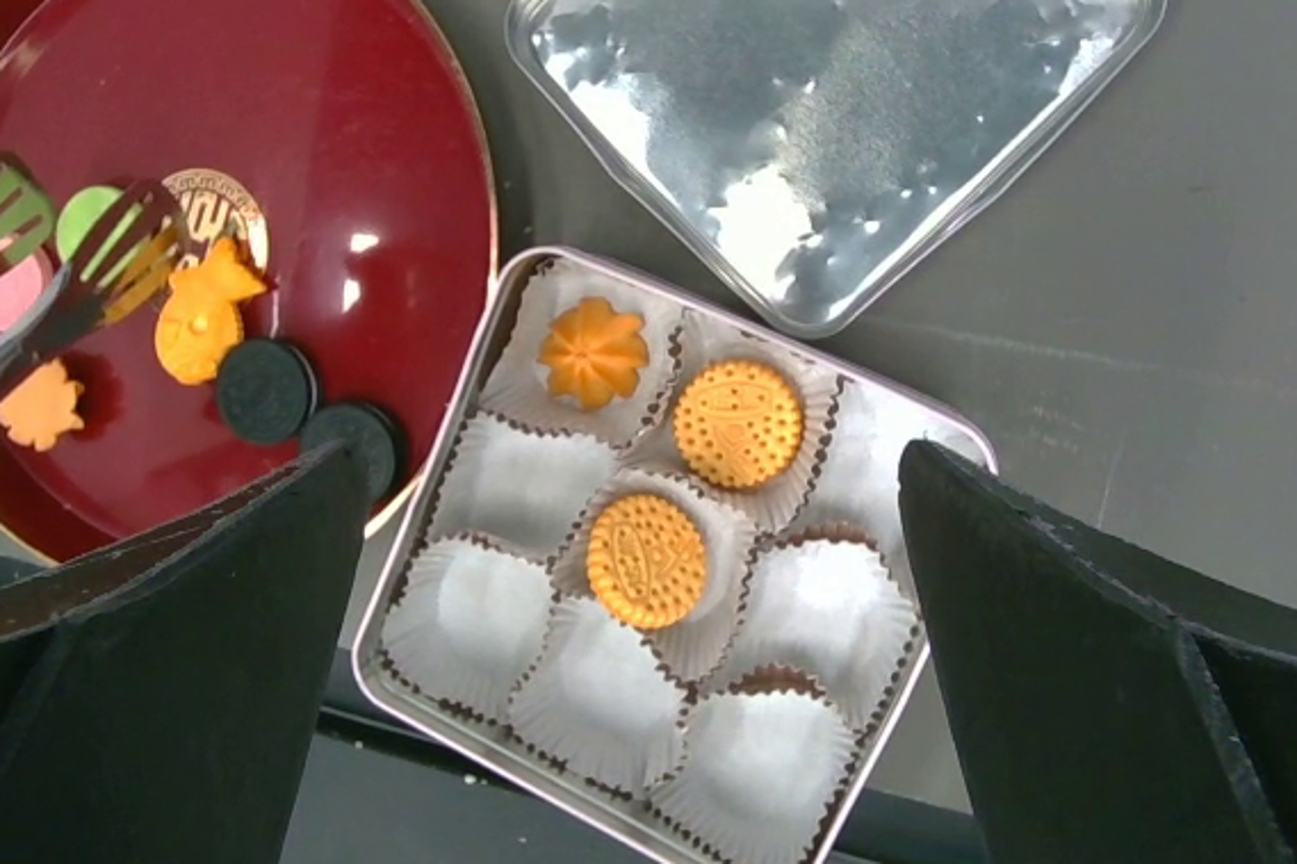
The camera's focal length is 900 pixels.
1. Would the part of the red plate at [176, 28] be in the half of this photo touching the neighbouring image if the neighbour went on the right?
No
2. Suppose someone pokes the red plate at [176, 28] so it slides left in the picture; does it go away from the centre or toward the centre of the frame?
Away from the centre
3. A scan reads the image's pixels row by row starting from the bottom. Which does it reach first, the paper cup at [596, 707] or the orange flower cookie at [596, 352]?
The paper cup
